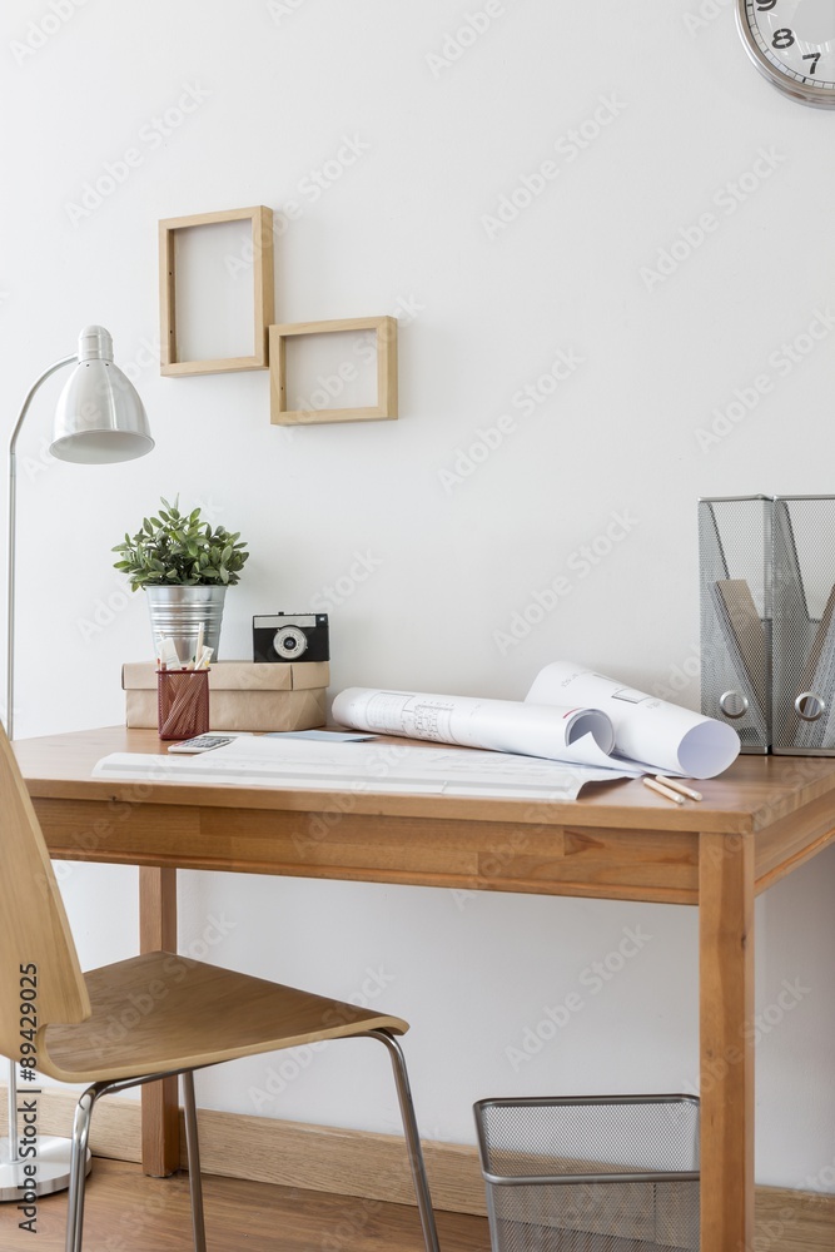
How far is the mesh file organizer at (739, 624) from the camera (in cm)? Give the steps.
Endpoints: (745, 497), (743, 753)
Actual size ~ 32.6 cm
Size in the image = sqrt((745 - 743)**2 + (753 - 497)**2) = 256 px
Focal length ~ 1250 px
Depth = focal length * actual size / size in the image = 1250 * 32.6 / 256 = 159.2 cm
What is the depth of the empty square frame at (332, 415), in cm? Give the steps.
Endpoints: (269, 371), (398, 371)
Actual size ~ 20.3 cm
Size in the image = 398 - 269 = 129 px
Depth = focal length * actual size / size in the image = 1250 * 20.3 / 129 = 196.7 cm
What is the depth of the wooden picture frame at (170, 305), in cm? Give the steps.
Endpoints: (217, 211), (216, 374)
Actual size ~ 26.7 cm
Size in the image = sqrt((217 - 216)**2 + (374 - 211)**2) = 163 px
Depth = focal length * actual size / size in the image = 1250 * 26.7 / 163 = 204.8 cm
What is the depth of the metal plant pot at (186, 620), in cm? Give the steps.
Endpoints: (145, 594), (226, 594)
Actual size ~ 12.6 cm
Size in the image = 226 - 145 = 81 px
Depth = focal length * actual size / size in the image = 1250 * 12.6 / 81 = 194.4 cm
